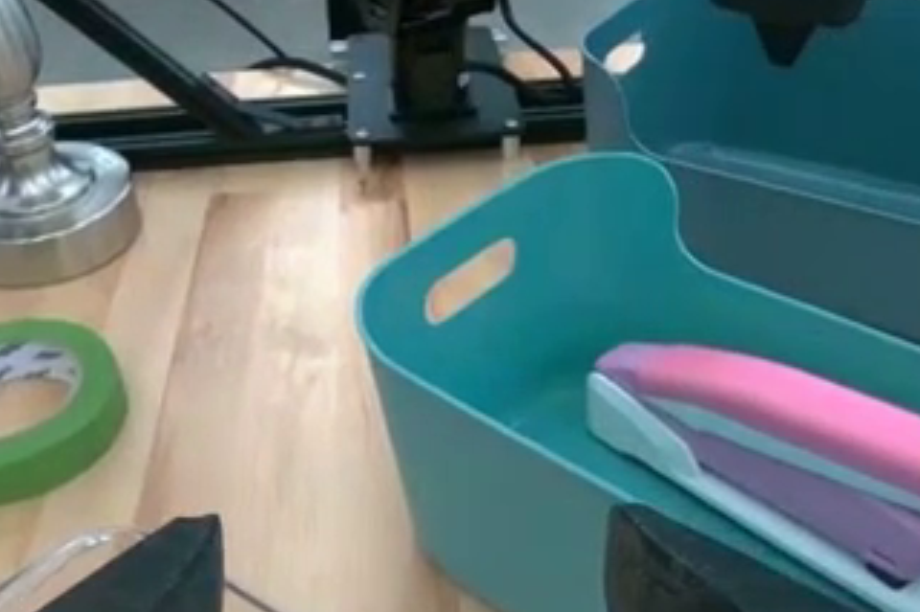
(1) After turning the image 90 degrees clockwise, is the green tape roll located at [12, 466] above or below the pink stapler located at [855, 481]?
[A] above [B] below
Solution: A
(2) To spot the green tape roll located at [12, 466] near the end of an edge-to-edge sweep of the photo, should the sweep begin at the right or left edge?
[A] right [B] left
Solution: A
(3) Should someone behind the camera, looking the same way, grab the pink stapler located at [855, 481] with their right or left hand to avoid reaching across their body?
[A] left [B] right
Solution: B
